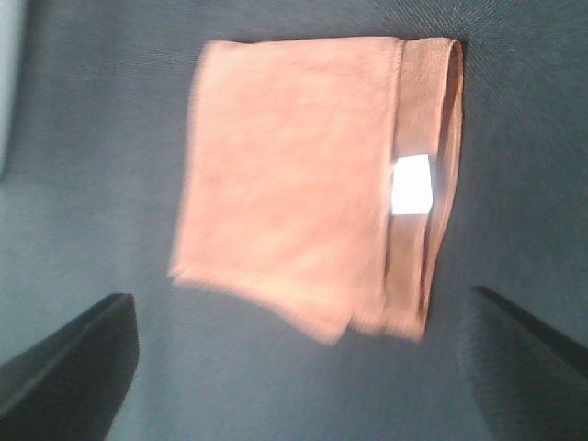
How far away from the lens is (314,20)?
0.285 m

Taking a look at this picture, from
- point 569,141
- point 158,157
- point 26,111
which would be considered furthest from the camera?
point 26,111

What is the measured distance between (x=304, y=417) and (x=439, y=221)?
0.157 metres

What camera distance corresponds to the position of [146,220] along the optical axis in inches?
13.98

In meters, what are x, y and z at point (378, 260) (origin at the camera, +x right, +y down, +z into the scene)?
(0.048, 0.031, 0.259)

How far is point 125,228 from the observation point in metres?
0.366

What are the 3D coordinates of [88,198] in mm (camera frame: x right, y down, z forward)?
(-170, -5, 383)

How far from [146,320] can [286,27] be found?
0.242 metres

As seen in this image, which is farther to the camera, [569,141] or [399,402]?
[399,402]

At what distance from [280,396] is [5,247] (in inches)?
12.06

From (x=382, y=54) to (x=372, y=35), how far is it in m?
0.024

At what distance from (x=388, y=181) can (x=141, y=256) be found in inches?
8.20

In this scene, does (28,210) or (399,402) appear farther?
(28,210)

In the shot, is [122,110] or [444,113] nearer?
[444,113]

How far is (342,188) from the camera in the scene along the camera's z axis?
0.266m

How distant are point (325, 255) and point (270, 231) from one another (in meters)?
0.040

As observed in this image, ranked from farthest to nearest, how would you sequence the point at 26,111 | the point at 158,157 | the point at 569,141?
the point at 26,111
the point at 158,157
the point at 569,141

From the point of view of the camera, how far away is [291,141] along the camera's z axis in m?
0.278

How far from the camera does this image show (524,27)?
23.4cm

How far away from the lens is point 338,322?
279 mm

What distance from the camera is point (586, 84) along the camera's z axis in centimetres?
22.3

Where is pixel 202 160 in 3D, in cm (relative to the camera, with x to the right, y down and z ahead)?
(-6.1, -3.0, 30.6)

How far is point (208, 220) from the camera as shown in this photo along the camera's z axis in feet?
1.006
